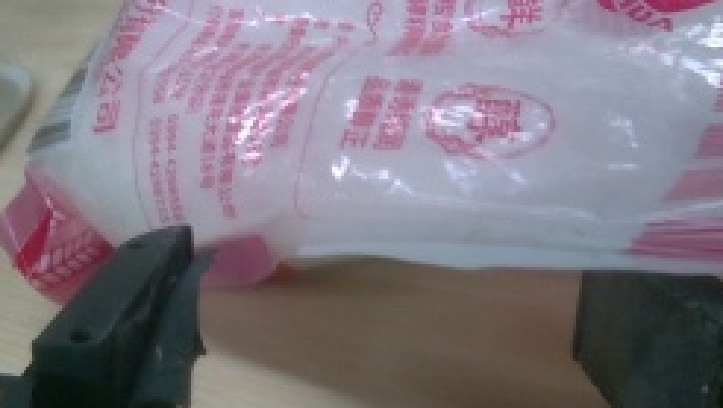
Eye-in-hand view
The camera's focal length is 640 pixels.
The camera is separated from the surface at 480,365 by 13.9 cm.
The camera is separated from the surface at 562,218 by 8.4 cm.
Of the surface at 342,83 and the surface at 624,280, the camera is farther from the surface at 342,83.
From the surface at 562,218 to the surface at 512,391 it is 6.3 cm.
The range from the camera to the surface at 683,371 is 7.7 cm.
The picture puts the surface at 512,391 at a depth of 13.4 cm.
The distance from the surface at 624,280 to the surface at 683,371 is 1.6 cm.
The surface at 474,245 sits 8.5 cm from the camera.
